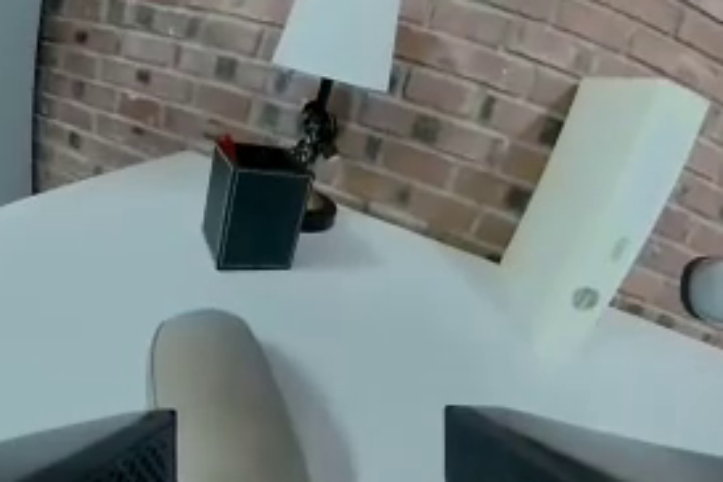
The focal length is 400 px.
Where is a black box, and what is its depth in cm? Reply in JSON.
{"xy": [258, 194], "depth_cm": 39.0}
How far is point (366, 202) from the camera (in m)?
0.689
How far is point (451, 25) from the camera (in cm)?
56.6
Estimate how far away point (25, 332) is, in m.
0.257
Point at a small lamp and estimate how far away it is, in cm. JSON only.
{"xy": [340, 33], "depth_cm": 45.6}
